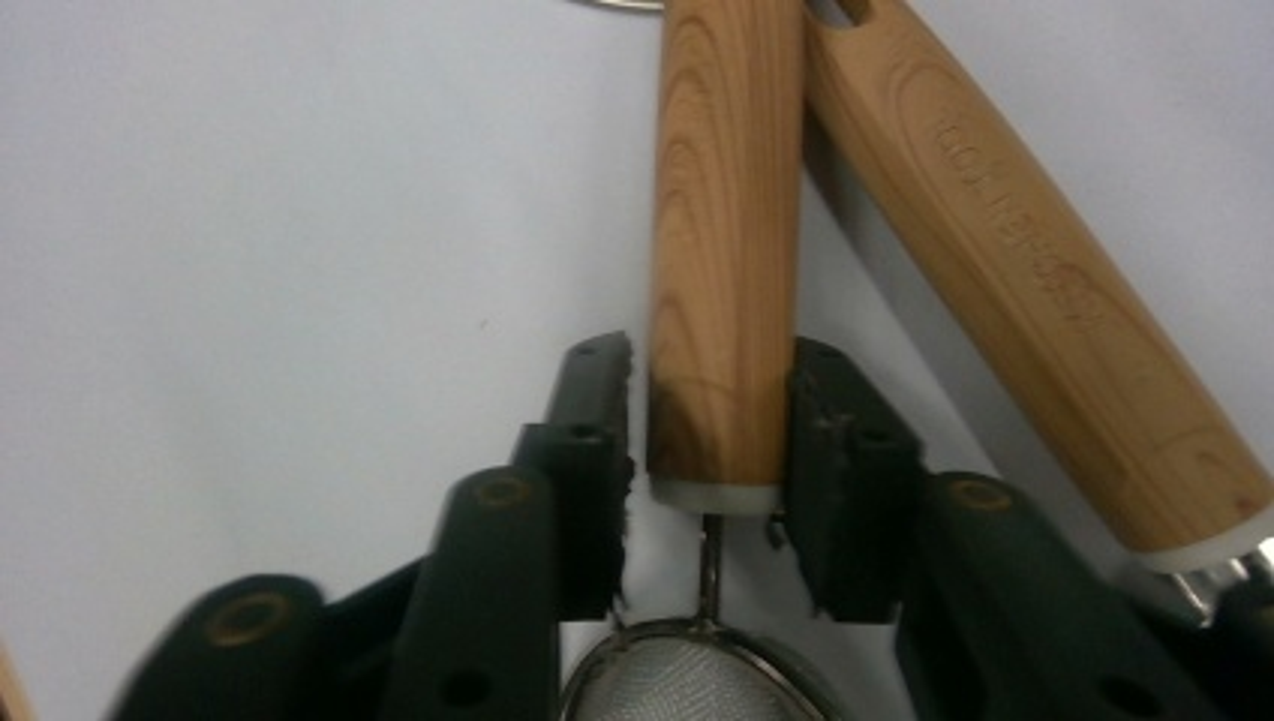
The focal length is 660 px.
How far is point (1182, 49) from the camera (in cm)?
11.2
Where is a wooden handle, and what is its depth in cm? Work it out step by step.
Position in the image: (728, 184)
Opposite edges: (657, 253), (795, 258)
Apparent size = √((795 - 657)² + (258 - 253)²) = 138 px
Real size ≈ 1.9 cm
Depth = focal length × real size / apparent size = 660 × 1.9 / 138 = 9.1 cm
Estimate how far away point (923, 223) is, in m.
0.102
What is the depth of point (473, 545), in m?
0.062
